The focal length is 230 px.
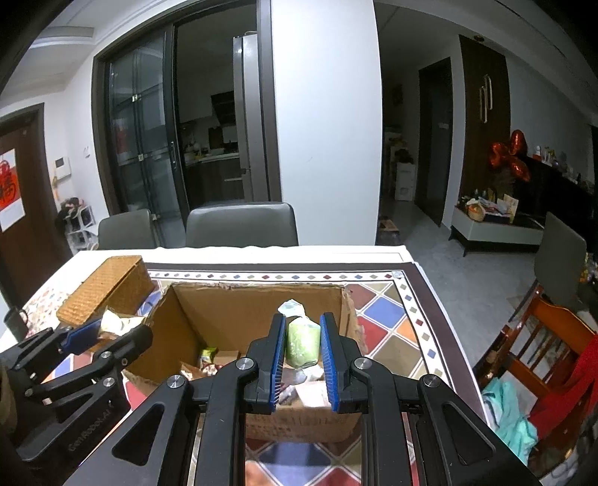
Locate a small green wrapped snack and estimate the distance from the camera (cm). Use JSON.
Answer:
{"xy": [302, 342], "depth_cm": 10.7}

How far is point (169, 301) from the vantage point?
0.261 m

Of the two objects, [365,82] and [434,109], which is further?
[434,109]

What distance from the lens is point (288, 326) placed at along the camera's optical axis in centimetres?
11.5

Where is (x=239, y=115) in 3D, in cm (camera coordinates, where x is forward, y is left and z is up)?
(130.1, 42.2, 95.4)

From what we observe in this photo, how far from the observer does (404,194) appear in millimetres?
3151

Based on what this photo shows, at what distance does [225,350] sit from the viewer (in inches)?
13.18

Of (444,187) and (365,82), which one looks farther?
(444,187)

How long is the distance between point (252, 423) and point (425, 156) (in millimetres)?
3419

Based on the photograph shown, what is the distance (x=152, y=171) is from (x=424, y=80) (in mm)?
3316

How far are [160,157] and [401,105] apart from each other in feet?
11.465

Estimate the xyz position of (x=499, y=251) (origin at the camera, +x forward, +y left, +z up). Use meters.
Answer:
(1.891, -2.226, 0.069)

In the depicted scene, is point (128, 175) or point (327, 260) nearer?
point (327, 260)

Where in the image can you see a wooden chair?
(542,344)

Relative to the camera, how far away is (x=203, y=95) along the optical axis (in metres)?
2.635

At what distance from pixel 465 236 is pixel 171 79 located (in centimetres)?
272.2

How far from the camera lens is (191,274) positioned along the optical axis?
1.818 feet

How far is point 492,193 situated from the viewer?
1.719 m

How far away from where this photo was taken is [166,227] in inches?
64.06

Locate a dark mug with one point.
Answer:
(15, 322)
